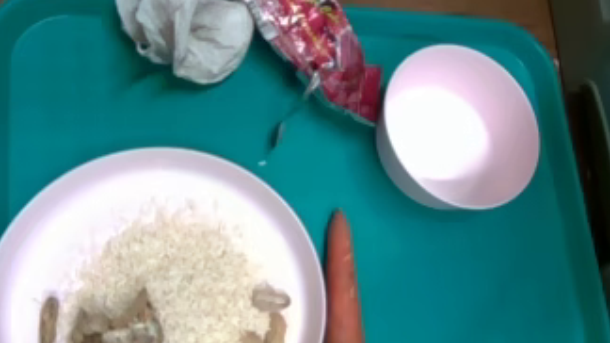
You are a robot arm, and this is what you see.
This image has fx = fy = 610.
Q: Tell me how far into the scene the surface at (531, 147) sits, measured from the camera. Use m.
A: Estimated at 0.424 meters.
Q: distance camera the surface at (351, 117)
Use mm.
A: 445 millimeters.
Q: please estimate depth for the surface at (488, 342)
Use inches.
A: 16.6 inches.
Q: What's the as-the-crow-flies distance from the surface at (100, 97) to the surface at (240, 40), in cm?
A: The distance is about 9.4 centimeters.
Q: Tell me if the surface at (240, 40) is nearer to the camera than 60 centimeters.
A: Yes
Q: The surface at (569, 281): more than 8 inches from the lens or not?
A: Yes
